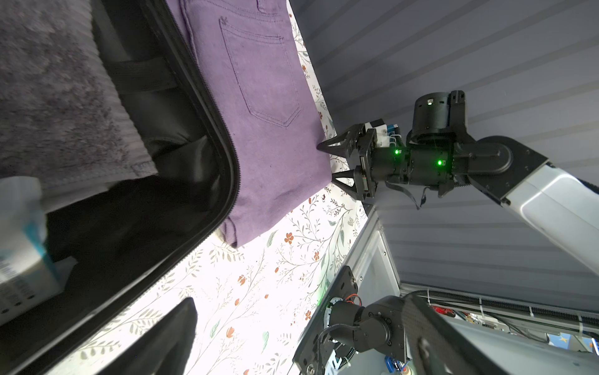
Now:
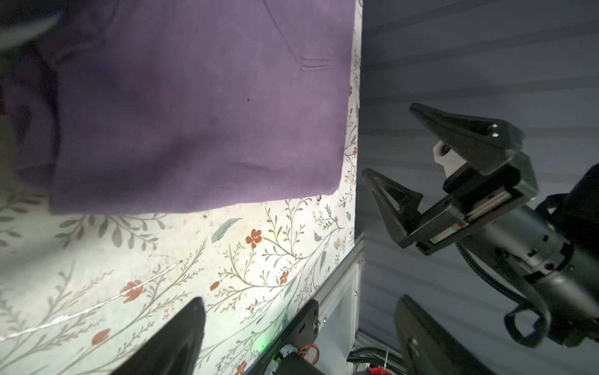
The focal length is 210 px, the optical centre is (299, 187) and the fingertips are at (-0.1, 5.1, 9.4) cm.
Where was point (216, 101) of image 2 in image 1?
[260, 177]
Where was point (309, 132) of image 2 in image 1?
[305, 156]
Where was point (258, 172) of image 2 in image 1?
[288, 194]
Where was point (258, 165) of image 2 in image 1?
[287, 191]
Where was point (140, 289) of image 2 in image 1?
[244, 278]
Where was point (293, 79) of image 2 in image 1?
[284, 137]
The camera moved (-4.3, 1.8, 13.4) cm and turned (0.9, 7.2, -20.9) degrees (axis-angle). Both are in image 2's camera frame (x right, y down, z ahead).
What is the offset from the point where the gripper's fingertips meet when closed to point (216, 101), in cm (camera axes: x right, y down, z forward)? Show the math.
Same point in image 1: (260, 177)
Lens distortion: small, but non-square pixels can throw off triangulation
Depth ≈ 13.7 cm
Right of the camera ≈ -5.4 cm
Down from the camera ≈ -5.2 cm
Offset = (right, down, depth) − fingertips = (-5.4, -5.2, 13.7) − (-0.1, 5.1, 9.4) = (-5.3, -10.3, 4.3) cm
Between the fingers? no
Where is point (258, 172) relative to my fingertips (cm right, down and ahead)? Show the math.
Same point in image 1: (288, 194)
Lens distortion: small, but non-square pixels can throw off triangulation
Depth ≈ 18.0 cm
Right of the camera = (x − centre x) × depth / focal length = (258 − 299) × 18.0 / 210 = -3.5 cm
Down from the camera = (y − centre y) × depth / focal length = (172 − 187) × 18.0 / 210 = -1.3 cm
Offset = (right, down, depth) − fingertips = (-3.5, -1.3, 18.0) − (-0.1, 5.1, 9.4) = (-3.4, -6.4, 8.6) cm
Between the fingers? no
